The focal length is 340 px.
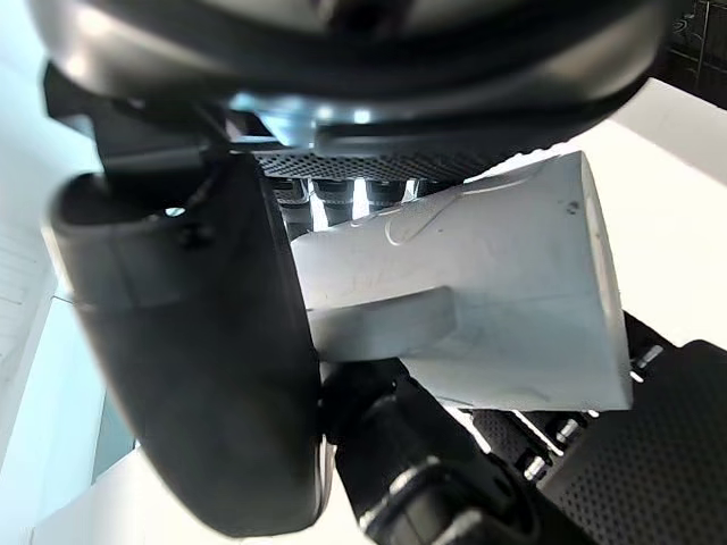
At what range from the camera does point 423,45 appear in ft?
0.144

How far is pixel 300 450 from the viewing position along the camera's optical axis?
0.065 m

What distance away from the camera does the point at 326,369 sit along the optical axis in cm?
7.2

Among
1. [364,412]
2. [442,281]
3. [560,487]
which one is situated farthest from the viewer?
[560,487]

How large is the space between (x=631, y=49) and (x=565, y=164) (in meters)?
0.032

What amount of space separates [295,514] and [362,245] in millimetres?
66

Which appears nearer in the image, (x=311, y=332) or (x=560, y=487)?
(x=311, y=332)

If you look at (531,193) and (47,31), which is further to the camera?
(531,193)

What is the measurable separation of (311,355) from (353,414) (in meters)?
0.014

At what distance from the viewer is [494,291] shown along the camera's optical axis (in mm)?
88

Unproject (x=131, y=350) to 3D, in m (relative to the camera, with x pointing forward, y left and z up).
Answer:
(0.048, 0.033, -0.010)

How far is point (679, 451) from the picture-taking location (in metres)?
0.092

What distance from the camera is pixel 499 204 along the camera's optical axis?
86 mm

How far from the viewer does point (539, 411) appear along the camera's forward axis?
0.429 feet

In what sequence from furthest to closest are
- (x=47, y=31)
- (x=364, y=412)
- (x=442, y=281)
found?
1. (x=442, y=281)
2. (x=364, y=412)
3. (x=47, y=31)

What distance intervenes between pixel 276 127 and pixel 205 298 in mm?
29

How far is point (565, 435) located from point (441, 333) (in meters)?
0.072

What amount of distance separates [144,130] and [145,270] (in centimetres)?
2.0

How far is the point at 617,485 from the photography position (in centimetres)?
10.1

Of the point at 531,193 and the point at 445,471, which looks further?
the point at 531,193

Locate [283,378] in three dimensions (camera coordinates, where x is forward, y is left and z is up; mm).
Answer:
(60, 15, -18)

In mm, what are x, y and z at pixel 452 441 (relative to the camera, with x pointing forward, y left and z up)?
(59, -15, -29)

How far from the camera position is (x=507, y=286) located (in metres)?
0.087
